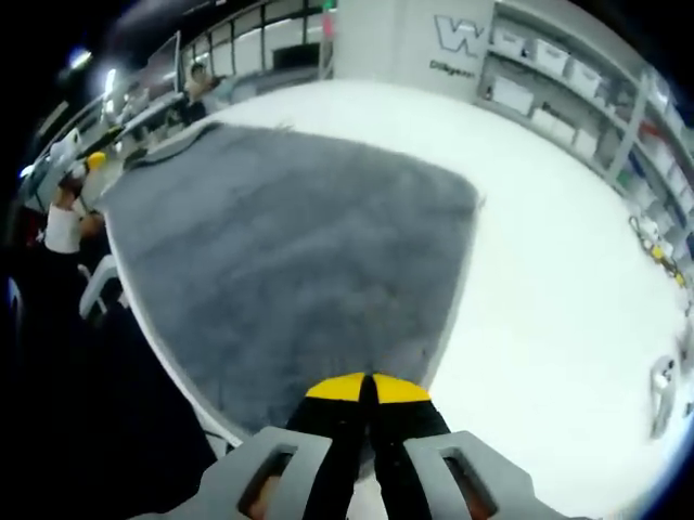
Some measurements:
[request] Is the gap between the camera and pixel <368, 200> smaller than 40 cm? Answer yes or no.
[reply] yes
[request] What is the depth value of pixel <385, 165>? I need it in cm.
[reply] about 25.5 cm
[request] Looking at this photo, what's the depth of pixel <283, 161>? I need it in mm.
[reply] about 256 mm
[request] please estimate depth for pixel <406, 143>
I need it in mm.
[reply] about 314 mm
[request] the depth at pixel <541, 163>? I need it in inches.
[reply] about 15.1 in
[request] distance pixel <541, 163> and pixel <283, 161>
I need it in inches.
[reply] about 22.2 in
